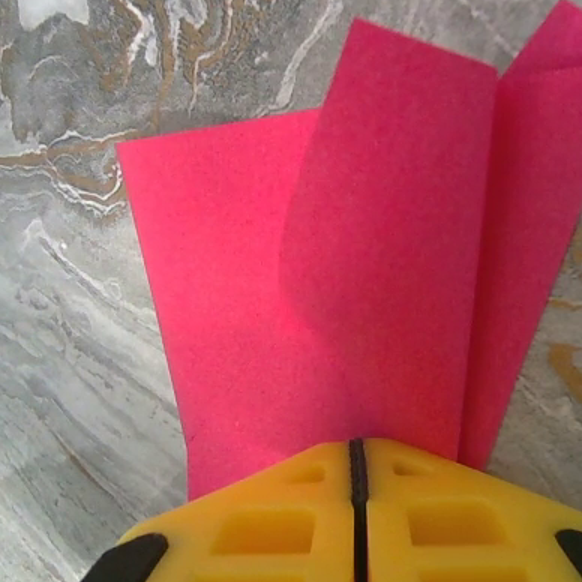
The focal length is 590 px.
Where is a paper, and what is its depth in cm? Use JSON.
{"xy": [339, 300], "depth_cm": 8.8}
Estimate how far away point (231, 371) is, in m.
0.106
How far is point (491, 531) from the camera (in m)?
0.069
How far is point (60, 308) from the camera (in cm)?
13.2
